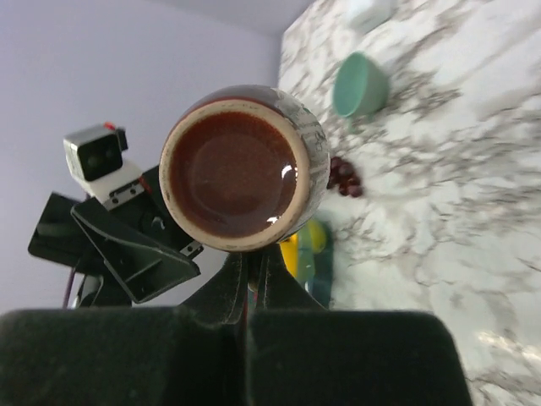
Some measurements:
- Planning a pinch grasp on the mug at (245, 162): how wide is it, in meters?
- 0.057 m
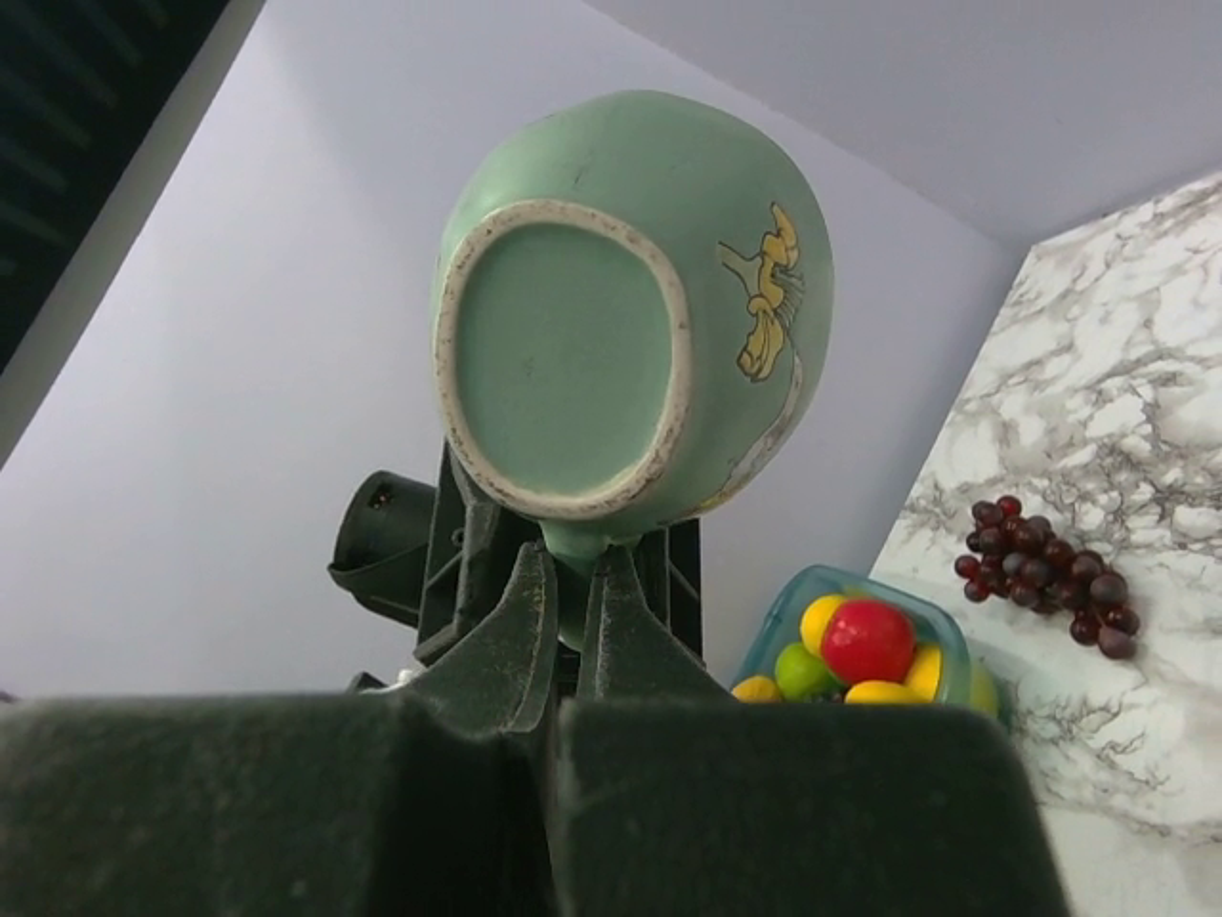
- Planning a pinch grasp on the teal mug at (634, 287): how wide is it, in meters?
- 0.072 m
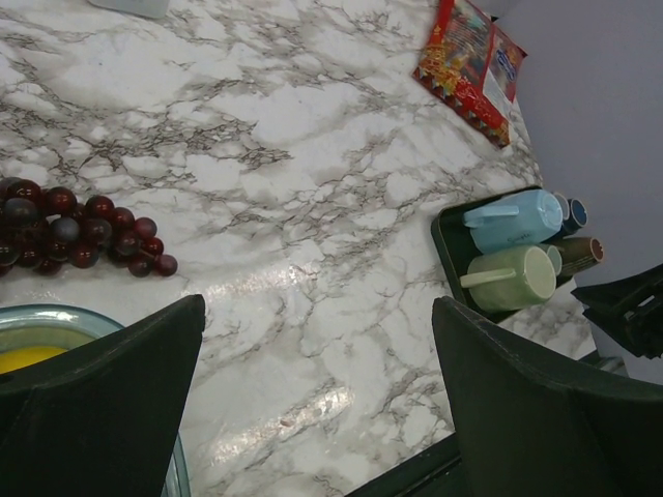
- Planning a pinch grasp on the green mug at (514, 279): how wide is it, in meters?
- 0.083 m
